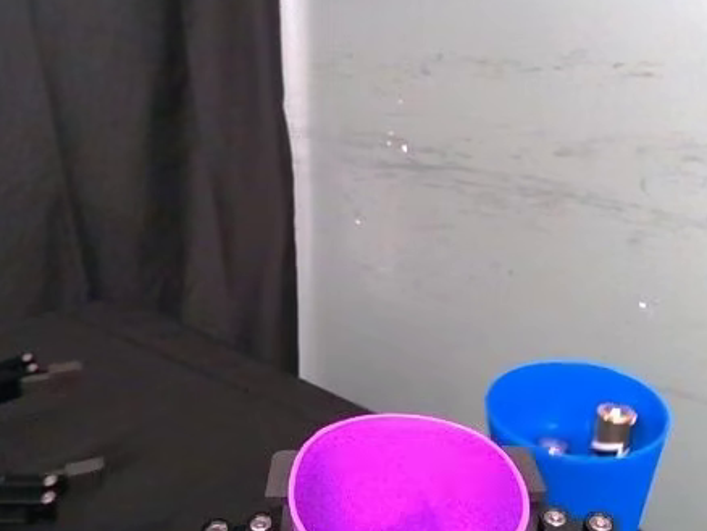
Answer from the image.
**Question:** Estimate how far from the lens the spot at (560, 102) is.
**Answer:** Around 676 millimeters.

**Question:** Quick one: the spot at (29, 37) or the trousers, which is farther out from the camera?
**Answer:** No trousers visible.

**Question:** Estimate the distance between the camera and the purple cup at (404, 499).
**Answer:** Around 165 millimeters.

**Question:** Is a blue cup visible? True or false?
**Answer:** True.

